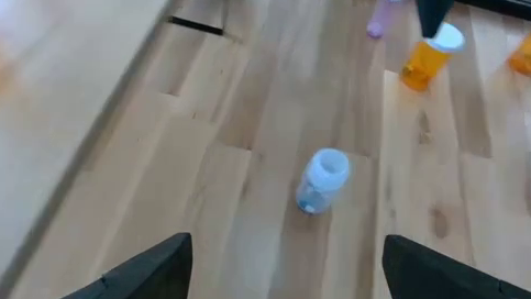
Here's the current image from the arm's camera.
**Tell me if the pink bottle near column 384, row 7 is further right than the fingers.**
Yes.

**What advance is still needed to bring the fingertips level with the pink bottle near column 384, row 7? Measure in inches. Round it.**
16

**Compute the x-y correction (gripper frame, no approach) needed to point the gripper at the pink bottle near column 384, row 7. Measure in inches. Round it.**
right 6, up 5

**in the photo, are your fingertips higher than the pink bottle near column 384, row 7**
No.

